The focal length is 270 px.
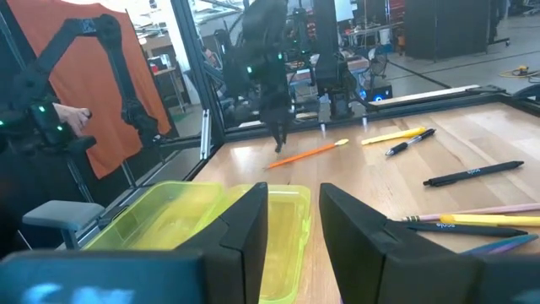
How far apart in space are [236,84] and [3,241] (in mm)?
2350

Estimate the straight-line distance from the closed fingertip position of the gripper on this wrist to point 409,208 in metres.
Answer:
0.326

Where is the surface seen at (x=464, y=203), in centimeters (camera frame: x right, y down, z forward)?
(25.9, 6.8, 35.9)

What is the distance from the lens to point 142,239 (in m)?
0.421

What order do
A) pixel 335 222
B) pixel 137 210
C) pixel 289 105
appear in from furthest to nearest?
pixel 289 105 > pixel 137 210 > pixel 335 222

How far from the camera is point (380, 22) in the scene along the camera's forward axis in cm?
481.4

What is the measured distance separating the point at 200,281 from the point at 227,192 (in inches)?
17.36

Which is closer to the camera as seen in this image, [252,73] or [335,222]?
[335,222]

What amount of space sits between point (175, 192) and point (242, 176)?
14.6cm

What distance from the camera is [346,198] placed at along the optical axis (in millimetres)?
88

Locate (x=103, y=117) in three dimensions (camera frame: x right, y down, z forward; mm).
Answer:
(-1669, -343, 2713)

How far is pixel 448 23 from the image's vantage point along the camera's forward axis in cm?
453.7

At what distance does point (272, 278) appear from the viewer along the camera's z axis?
31.0cm

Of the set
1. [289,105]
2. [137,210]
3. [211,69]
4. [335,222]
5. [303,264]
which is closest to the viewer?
[335,222]

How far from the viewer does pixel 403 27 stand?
15.666 ft

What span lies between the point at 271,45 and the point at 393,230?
1.545 ft

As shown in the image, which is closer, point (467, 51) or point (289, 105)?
point (289, 105)

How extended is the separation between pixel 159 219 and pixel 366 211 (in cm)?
45.0

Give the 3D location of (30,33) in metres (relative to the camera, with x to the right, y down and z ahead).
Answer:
(-1.929, -0.957, 2.178)

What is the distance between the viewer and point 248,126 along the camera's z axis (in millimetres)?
837

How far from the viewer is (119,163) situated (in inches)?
111.99

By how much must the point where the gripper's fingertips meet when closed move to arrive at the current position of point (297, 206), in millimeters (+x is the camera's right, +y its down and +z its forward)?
(33, 68, 322)

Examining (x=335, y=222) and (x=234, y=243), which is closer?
(x=234, y=243)

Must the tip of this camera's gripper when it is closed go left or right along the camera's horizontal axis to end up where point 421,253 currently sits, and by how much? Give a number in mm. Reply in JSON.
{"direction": "right", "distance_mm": 21}

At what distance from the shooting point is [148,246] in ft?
1.327

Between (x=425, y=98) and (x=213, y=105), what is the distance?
0.591m

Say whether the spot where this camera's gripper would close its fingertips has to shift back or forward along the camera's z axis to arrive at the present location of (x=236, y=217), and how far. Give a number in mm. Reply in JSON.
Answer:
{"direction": "back", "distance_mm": 36}
